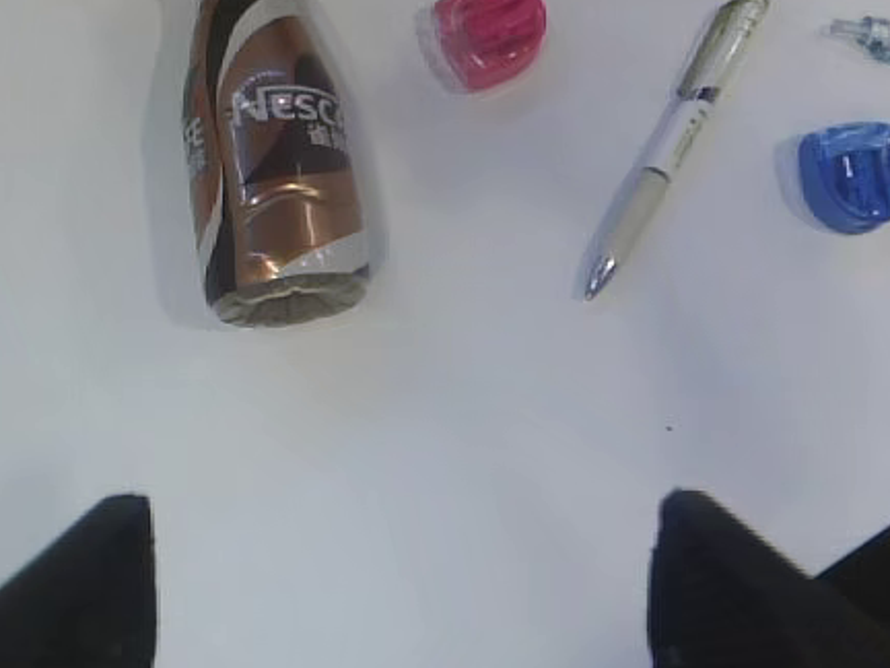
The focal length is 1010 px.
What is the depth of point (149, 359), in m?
0.378
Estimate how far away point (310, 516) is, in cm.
36.6
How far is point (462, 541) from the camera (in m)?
0.365
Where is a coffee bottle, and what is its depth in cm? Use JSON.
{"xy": [277, 213], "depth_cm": 32.9}
